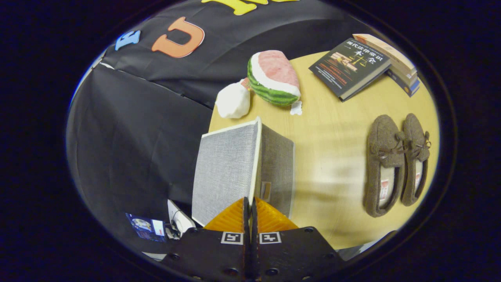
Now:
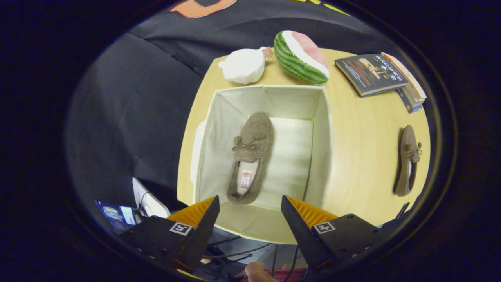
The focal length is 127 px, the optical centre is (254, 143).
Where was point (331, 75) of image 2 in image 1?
[310, 86]
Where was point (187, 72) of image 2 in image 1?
[200, 108]
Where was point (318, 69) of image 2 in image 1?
[282, 91]
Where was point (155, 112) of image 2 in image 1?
[181, 145]
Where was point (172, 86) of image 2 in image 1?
[190, 122]
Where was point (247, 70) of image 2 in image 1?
[232, 108]
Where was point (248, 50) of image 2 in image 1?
[230, 87]
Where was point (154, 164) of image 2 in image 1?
[187, 188]
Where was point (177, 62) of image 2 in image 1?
[189, 100]
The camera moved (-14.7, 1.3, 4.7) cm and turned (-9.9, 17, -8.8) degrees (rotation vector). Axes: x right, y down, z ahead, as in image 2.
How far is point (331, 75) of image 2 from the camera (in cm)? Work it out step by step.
Match in image 1: (310, 86)
Lens distortion: too large to triangulate
Depth: about 30.8 cm
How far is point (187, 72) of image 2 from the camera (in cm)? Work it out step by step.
Match in image 1: (200, 108)
Lens distortion: too large to triangulate
Depth: about 66.7 cm
